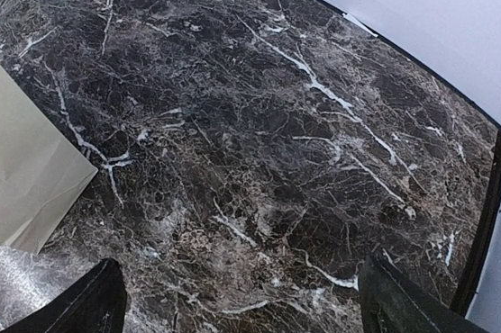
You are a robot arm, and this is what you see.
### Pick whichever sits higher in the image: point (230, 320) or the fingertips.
the fingertips

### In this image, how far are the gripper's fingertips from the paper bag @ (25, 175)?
190 millimeters

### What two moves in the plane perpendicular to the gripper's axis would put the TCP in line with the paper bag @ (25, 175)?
left: 163 millimeters, then down: 31 millimeters

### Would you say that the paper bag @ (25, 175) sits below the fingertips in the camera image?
no

